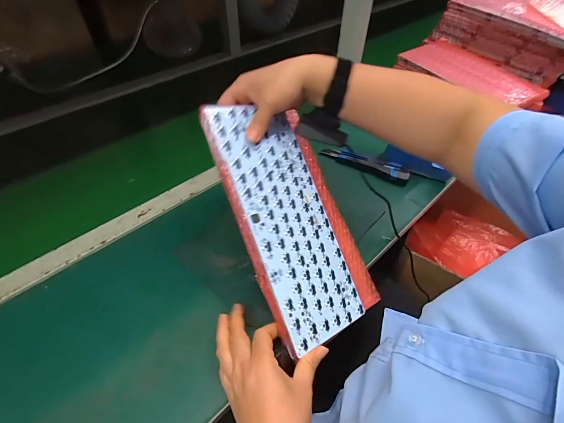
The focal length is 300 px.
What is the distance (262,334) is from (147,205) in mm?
318

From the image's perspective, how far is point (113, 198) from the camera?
72.4cm

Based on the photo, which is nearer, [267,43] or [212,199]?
[212,199]

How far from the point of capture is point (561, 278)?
0.213 meters

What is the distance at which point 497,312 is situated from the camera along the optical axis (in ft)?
0.731

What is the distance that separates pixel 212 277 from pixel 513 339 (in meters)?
0.358

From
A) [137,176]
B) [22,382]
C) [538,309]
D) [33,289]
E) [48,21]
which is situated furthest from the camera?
[48,21]

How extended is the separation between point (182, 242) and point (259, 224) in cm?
18.0

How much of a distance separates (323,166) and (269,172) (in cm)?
24.4

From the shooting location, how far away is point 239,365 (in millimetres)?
317

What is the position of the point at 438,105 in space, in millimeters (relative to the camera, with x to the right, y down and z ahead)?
(185, -125, 359)

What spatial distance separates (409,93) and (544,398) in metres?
0.315

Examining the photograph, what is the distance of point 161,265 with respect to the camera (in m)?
0.474

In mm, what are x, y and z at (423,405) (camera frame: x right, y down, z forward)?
(96, 131, 206)

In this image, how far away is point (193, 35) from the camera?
3.104ft

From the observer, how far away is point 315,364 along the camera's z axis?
336mm

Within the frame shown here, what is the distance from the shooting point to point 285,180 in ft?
1.316

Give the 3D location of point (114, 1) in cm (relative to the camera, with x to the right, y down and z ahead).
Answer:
(-52.9, -66.5, 96.5)

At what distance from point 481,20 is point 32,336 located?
1104 mm

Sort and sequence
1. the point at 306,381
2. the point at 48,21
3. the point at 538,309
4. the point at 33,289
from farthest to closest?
the point at 48,21 > the point at 33,289 > the point at 306,381 > the point at 538,309

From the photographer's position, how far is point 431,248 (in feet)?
3.482

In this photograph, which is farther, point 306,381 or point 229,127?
point 229,127

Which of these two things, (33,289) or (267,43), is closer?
(33,289)
